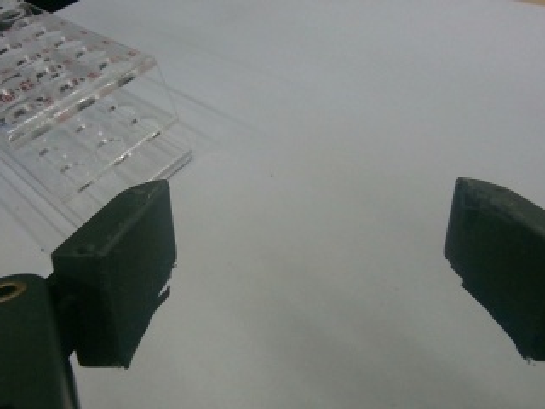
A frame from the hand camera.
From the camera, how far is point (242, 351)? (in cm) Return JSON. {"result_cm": 16.2}
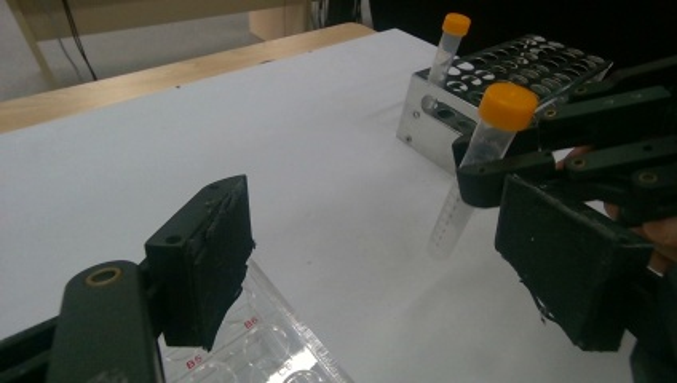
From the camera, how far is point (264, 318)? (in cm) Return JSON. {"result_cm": 14.7}
